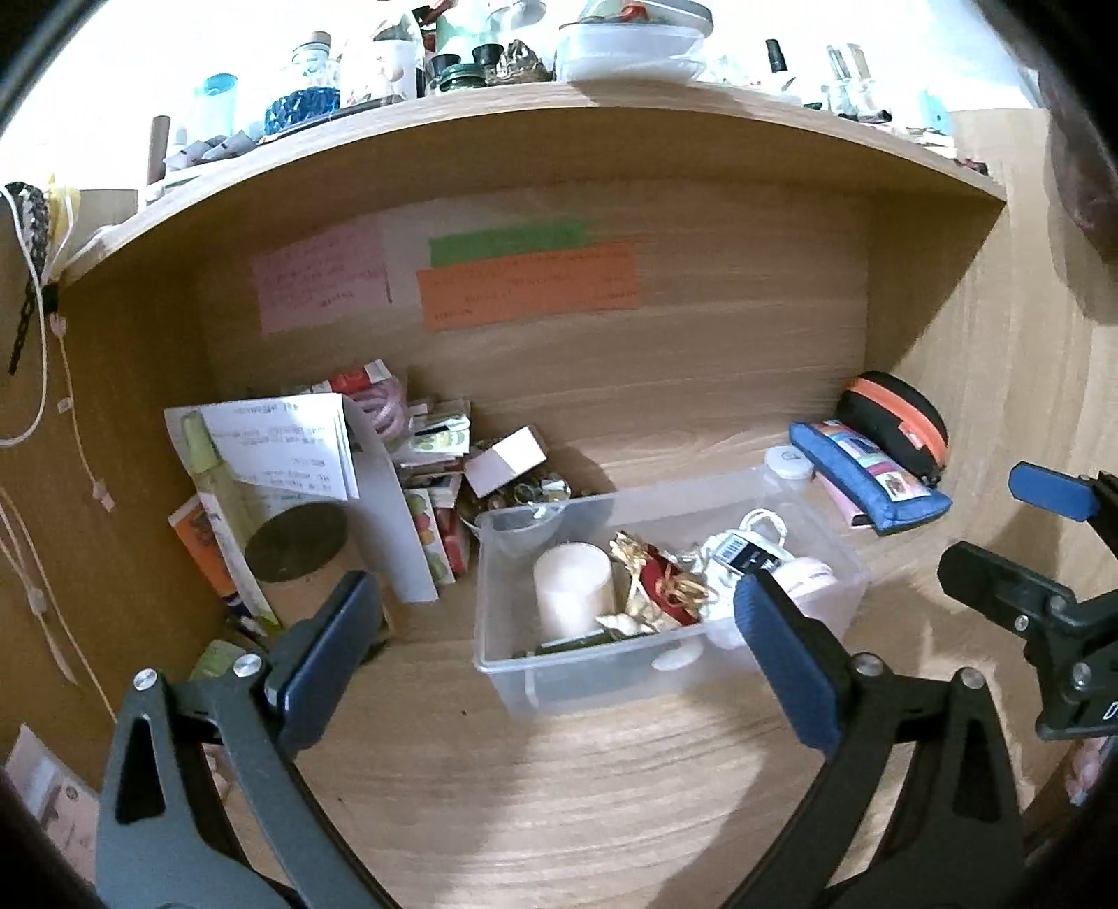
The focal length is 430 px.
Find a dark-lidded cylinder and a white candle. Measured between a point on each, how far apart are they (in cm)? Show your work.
Dark-lidded cylinder: pixel (298, 542), depth ≈ 26.7 cm
White candle: pixel (574, 588), depth ≈ 27.3 cm
Gap across the image ≈ 20.1 cm
Depth gap = 27.3 - 26.7 = 0.6 cm
Distance = √(gap across the image² + depth gap²) = √(20.1² + 0.6²) = 20.1 cm
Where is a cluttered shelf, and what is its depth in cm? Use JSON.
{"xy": [629, 119], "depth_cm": 16.9}
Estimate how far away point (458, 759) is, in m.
0.223
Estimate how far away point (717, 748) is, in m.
0.211
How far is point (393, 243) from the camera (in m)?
0.349
